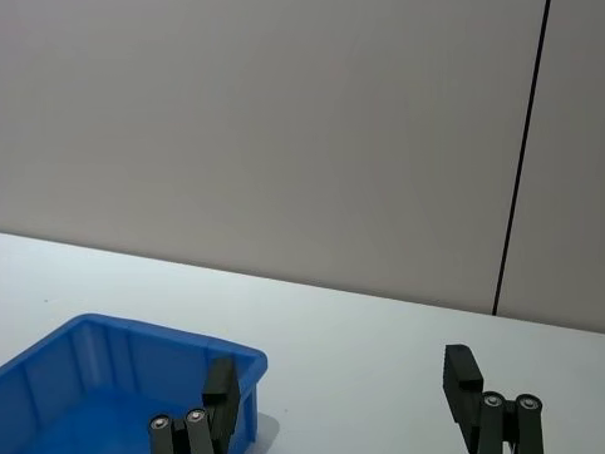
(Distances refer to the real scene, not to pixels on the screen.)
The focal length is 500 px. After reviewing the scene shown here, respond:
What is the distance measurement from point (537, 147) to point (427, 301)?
0.706 ft

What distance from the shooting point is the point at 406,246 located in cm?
56.8

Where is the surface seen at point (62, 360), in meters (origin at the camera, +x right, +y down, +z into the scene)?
(-0.194, 0.108, 0.404)

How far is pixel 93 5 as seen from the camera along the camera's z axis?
59.6 cm

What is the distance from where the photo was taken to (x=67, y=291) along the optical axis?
24.18 inches

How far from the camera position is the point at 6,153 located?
0.725 m

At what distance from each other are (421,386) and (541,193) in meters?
0.231

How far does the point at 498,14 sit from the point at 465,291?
29.4 cm

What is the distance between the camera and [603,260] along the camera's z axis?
19.44 inches

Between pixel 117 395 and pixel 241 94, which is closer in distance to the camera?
pixel 117 395

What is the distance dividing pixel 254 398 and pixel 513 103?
363 mm

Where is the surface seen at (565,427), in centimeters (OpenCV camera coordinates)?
(21.7, 16.5, 39.1)

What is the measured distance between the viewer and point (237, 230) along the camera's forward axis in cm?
64.2

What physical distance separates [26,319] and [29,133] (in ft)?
0.910

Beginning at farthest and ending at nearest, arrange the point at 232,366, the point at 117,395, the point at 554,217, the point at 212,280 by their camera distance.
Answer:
1. the point at 212,280
2. the point at 554,217
3. the point at 117,395
4. the point at 232,366

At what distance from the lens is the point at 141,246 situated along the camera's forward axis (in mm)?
706

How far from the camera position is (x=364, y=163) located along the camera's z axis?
0.551m

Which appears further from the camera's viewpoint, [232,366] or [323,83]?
[323,83]

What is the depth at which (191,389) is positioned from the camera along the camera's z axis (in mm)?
405

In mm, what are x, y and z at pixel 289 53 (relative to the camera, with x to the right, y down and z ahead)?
(-14, -187, 536)

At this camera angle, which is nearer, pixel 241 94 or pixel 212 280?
pixel 241 94

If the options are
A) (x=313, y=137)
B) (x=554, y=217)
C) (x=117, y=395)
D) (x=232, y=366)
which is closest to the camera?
(x=232, y=366)

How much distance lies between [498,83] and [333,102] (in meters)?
0.170
